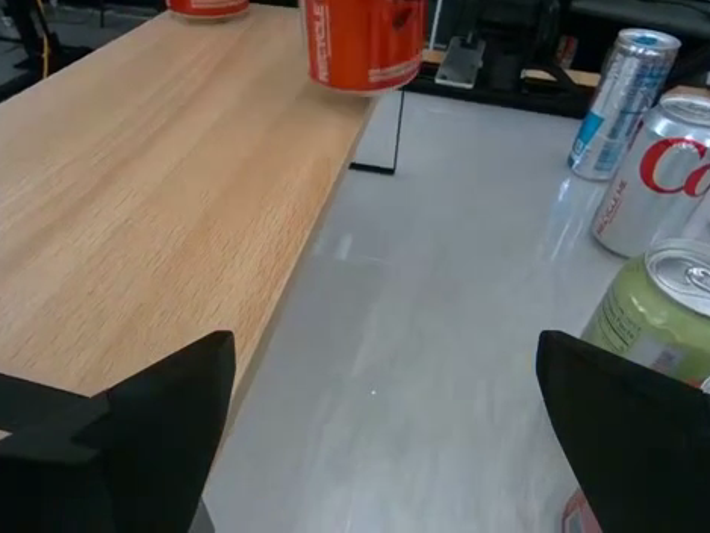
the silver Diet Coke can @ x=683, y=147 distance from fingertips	349 millimeters
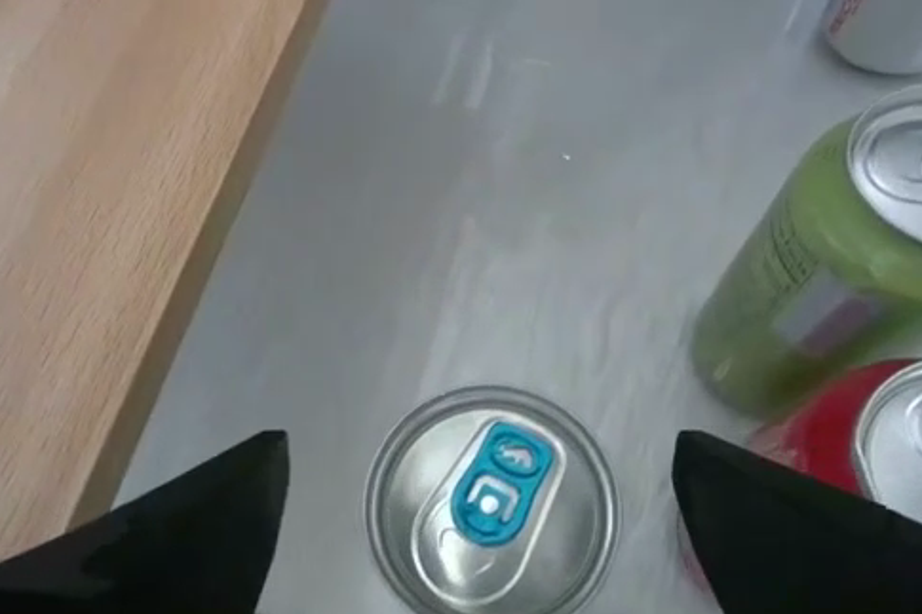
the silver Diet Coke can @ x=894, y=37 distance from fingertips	328 millimeters
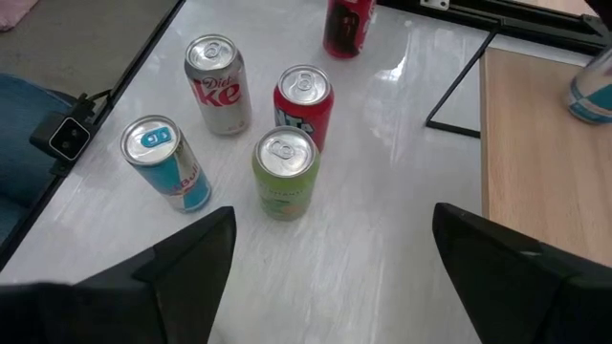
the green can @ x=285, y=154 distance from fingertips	185 millimeters
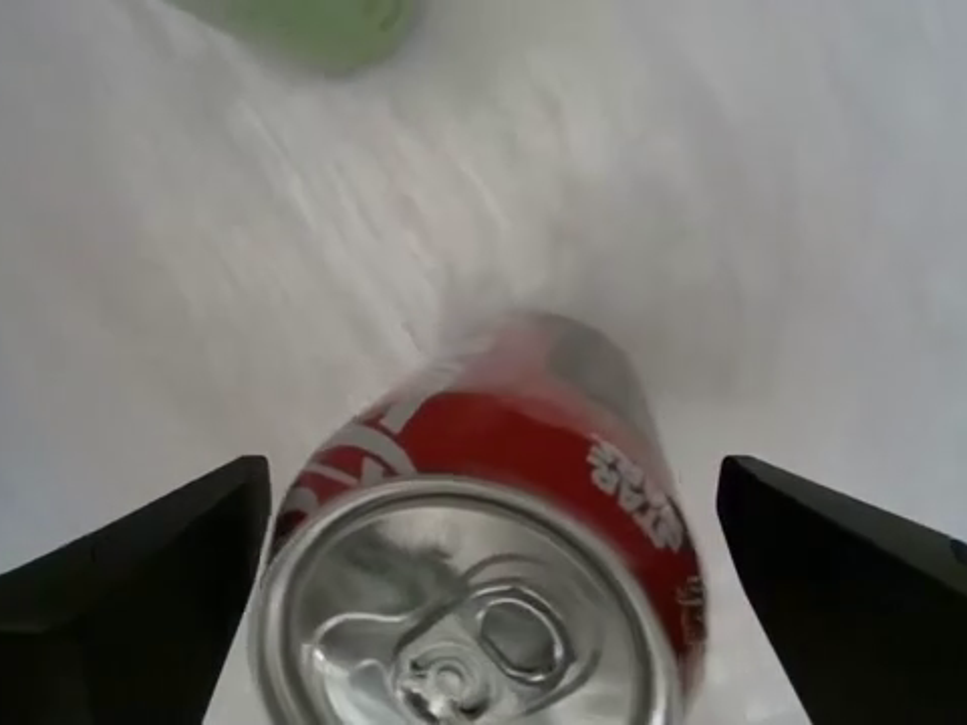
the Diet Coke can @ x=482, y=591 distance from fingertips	26 millimeters
